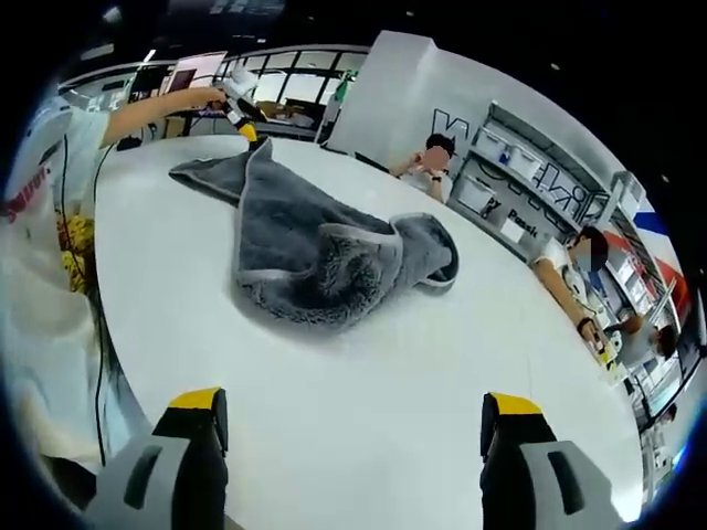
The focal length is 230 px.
- Identify whichever of the point at (529,154) and the point at (196,257) lies farther from the camera.
a. the point at (196,257)
b. the point at (529,154)
- b. the point at (529,154)
- What's the camera's distance to the point at (528,366)?
a. 26.7 cm
b. 13.2 cm
c. 108.8 cm
d. 53.9 cm
- a. 26.7 cm
- distance from camera to the point at (356,101)?
a. 237.4 cm
b. 1026.0 cm
c. 629.9 cm
d. 386.7 cm
- a. 237.4 cm
- How far does the camera sit from the point at (305,343)?
a. 8.4 cm
b. 37.5 cm
c. 17.7 cm
- c. 17.7 cm
- How far does the camera sit from the point at (363,138)?
a. 426.2 cm
b. 697.0 cm
c. 260.6 cm
d. 1140.0 cm
- c. 260.6 cm
